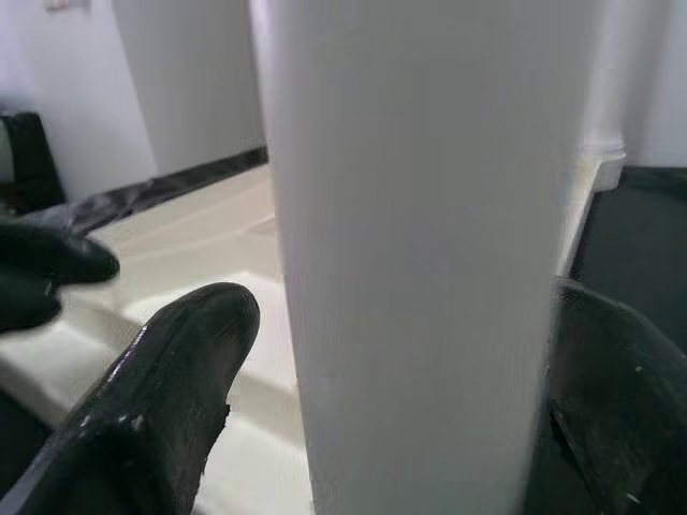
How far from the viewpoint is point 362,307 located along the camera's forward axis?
0.200ft

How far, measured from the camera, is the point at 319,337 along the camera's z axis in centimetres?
6.5

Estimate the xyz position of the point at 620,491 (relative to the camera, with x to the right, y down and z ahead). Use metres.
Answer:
(0.041, 0.035, 0.063)

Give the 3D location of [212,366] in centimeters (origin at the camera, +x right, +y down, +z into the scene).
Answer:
(-2.3, 2.0, 7.5)

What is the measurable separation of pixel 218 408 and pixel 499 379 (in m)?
0.048

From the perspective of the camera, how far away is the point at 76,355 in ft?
0.825

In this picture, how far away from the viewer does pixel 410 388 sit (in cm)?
6.2

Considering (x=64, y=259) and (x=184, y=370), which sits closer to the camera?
(x=184, y=370)

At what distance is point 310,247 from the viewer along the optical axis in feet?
0.204

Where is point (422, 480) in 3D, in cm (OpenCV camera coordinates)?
(1.2, 3.6, 6.8)

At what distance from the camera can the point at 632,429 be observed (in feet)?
0.202

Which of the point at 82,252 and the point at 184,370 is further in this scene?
the point at 82,252

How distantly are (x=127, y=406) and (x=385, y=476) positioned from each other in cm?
4.1

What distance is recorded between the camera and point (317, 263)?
0.203 feet

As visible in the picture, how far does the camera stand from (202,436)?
0.234ft

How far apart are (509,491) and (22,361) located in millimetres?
273

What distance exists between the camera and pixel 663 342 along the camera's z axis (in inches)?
2.58

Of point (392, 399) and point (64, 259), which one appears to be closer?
point (392, 399)

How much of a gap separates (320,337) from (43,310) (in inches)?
7.39

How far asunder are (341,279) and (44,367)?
25.3 centimetres

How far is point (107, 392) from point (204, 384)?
0.016 meters
